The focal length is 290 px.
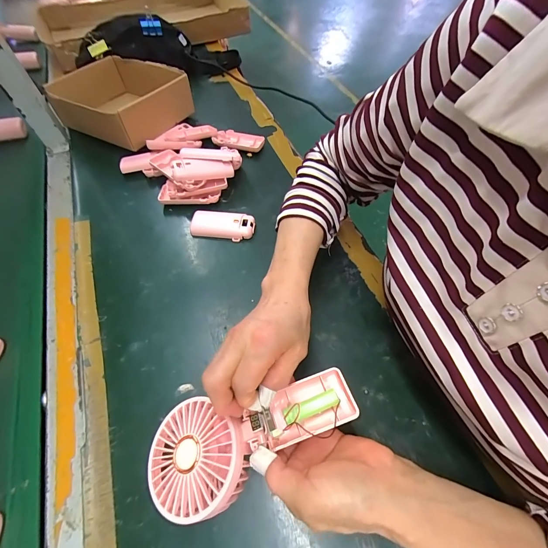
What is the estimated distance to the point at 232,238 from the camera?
42.8cm

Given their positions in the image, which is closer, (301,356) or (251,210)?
(301,356)

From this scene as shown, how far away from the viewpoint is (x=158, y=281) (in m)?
0.387

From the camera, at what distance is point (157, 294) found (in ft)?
1.234

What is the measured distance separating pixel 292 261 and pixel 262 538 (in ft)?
0.804

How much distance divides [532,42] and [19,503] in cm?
52.3

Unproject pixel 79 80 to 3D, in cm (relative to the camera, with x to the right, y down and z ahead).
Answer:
(-40.1, -39.9, 59.4)

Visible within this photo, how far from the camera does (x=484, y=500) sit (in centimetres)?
20.9

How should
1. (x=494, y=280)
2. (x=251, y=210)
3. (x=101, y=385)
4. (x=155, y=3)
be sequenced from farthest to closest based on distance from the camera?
(x=155, y=3) > (x=251, y=210) > (x=101, y=385) > (x=494, y=280)

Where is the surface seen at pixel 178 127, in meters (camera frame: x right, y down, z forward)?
(-0.188, -0.287, 0.566)

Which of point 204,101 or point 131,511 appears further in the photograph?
point 204,101

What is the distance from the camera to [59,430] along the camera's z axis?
0.292 meters

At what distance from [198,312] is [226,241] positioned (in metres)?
0.120

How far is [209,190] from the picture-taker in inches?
17.80

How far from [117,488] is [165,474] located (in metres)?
0.069

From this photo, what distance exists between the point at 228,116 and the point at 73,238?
1.335ft

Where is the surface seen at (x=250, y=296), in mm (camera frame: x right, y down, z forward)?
(-31, 29, 378)

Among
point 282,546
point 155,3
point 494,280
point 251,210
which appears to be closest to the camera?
point 494,280

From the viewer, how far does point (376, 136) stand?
0.279m

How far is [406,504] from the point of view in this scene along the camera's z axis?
0.616 feet

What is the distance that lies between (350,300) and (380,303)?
0.039 meters

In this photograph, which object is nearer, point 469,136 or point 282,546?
point 469,136

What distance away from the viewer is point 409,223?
0.261 meters
